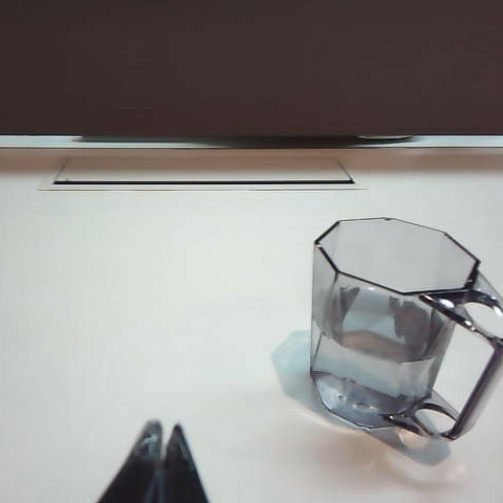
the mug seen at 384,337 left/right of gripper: right
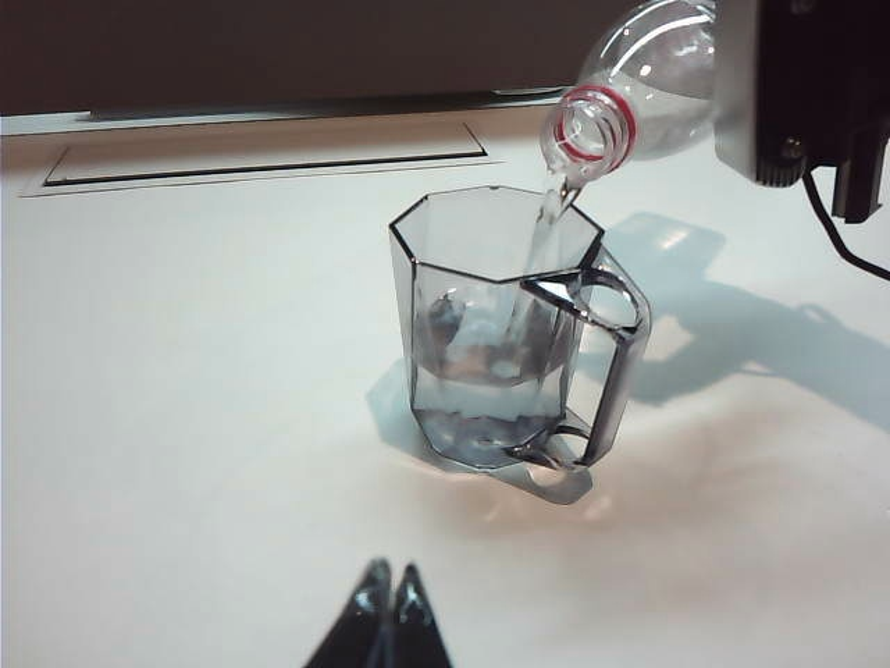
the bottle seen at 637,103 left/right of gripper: right
